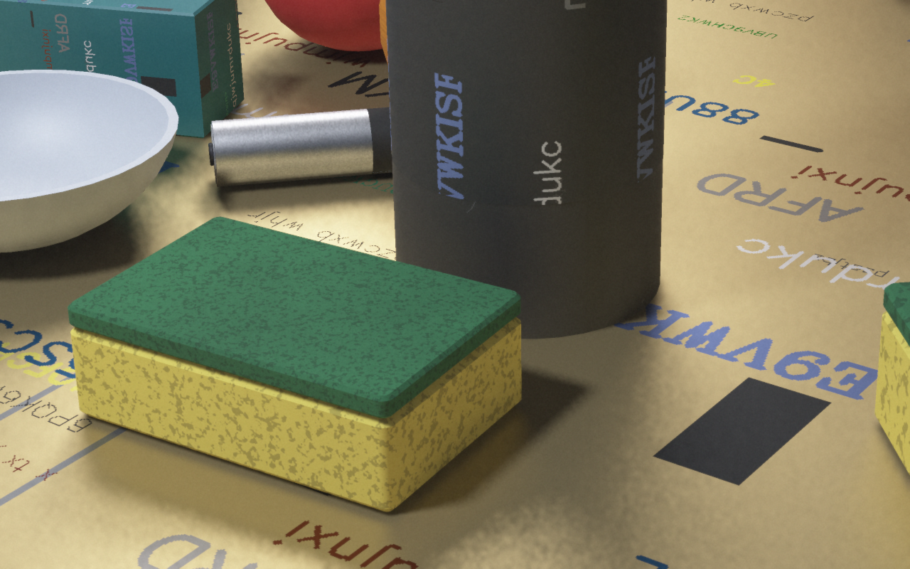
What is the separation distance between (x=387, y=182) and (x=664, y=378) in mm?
153

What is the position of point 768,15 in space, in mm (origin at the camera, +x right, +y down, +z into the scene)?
(121, -103, 803)

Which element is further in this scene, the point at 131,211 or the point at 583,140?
the point at 131,211

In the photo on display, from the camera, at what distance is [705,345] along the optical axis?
564 millimetres

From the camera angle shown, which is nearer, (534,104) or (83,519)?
(83,519)

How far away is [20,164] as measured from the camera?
67.3 centimetres

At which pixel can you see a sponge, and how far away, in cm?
(299, 358), 49.5 cm

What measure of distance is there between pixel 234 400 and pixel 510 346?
7.1 cm

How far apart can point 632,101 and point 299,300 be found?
0.342 feet

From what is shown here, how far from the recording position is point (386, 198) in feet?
2.15

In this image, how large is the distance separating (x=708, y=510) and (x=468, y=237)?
11.1cm

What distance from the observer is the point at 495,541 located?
48.1cm

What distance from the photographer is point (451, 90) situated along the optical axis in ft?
1.78

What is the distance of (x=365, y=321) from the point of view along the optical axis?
512 mm

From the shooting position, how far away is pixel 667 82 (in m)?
0.74

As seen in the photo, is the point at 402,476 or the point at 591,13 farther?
the point at 591,13

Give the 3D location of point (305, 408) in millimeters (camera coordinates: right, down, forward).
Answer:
(-35, 29, 491)

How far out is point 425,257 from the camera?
57.4 centimetres
